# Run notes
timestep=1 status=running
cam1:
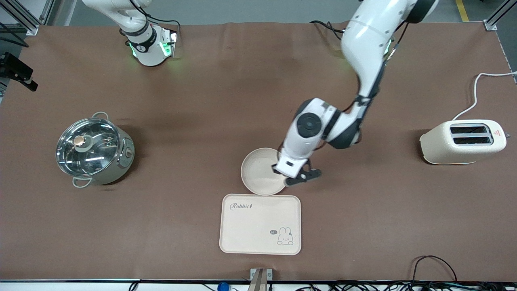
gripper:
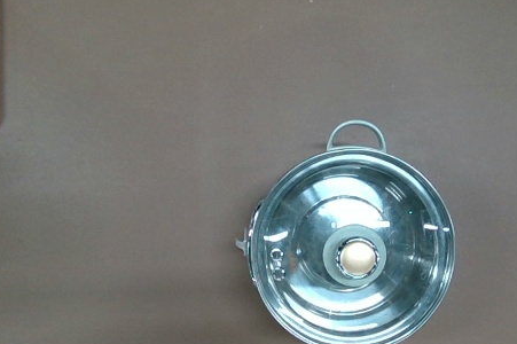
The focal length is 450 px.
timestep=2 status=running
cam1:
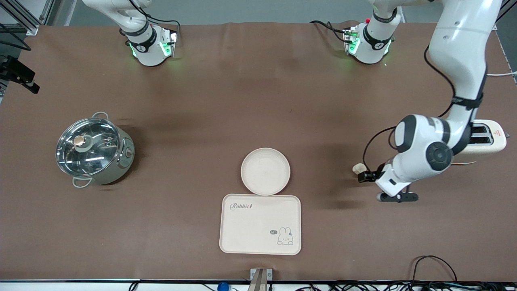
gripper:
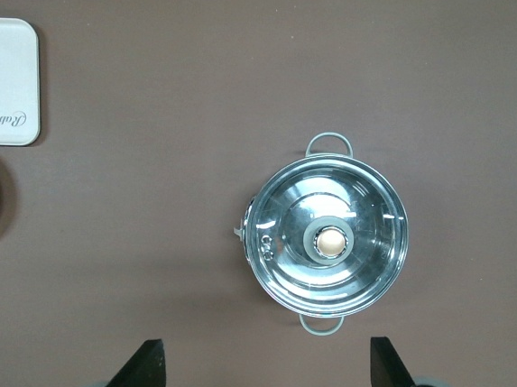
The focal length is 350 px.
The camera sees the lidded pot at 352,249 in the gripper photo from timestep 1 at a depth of 48.1cm.
